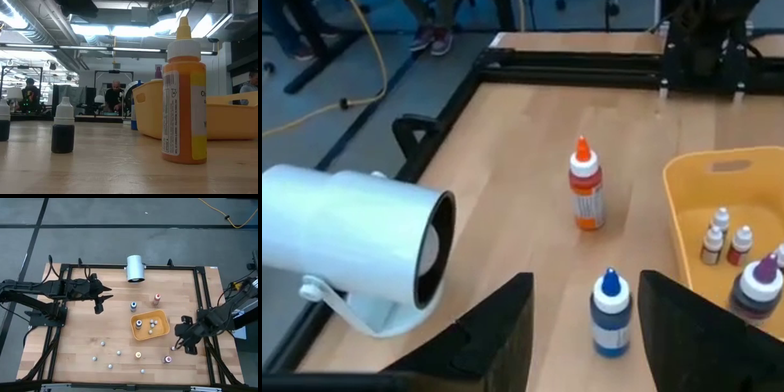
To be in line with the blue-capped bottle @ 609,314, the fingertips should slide 3.3 cm right.
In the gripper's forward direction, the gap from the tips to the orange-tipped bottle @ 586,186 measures 31.5 cm.
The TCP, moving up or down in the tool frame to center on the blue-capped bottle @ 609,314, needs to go 12.2 cm down.
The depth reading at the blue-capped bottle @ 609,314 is 31.8 cm.
